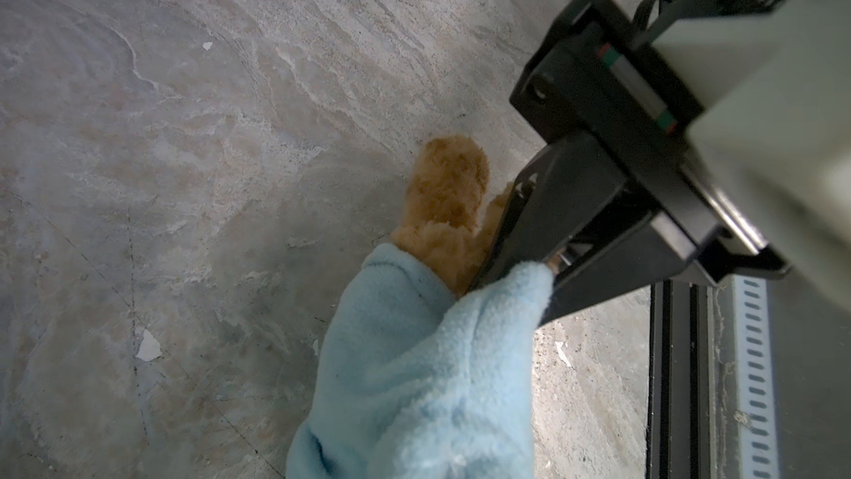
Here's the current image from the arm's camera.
Gripper vs the light-blue fleece garment located at x=418, y=364 in the camera picture: move up or move down to point straight at it? Tell me briefly. Up, toward the light-blue fleece garment located at x=418, y=364.
What's the remaining forward stroke to the light-blue fleece garment located at x=418, y=364? Roughly is fine. Tell me briefly. 1 cm.
